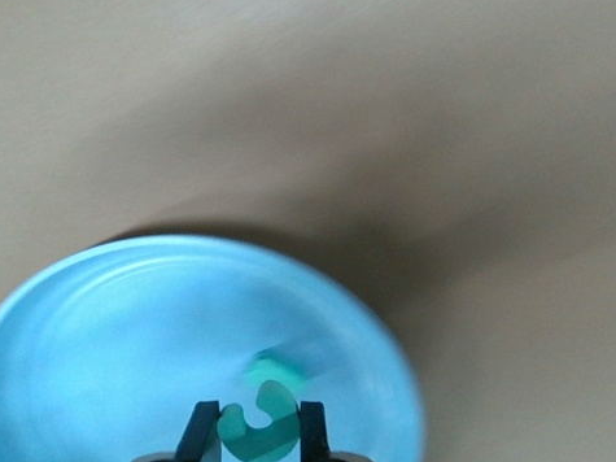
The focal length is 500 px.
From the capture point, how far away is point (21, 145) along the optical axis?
197 mm

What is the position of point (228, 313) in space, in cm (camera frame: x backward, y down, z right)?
(-21.6, 3.6, -3.4)

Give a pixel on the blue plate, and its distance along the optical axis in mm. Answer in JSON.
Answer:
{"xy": [104, 351], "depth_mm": 223}

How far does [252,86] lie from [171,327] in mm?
108

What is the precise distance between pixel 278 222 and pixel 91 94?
0.088m

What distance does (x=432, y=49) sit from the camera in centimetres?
18.8

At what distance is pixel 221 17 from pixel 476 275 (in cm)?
14.7

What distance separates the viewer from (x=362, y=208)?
0.681 ft

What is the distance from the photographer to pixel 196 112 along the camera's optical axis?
7.62 inches

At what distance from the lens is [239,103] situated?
0.193 m

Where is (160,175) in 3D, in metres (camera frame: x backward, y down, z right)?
(-0.202, -0.022, -0.060)

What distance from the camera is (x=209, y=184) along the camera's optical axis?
203 mm

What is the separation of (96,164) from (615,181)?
0.685 ft

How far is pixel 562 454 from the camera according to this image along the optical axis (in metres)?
0.252

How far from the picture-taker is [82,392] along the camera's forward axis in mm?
230

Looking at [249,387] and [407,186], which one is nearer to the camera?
[407,186]

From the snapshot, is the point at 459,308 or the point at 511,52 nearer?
the point at 511,52

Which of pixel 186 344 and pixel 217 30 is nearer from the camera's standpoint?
pixel 217 30
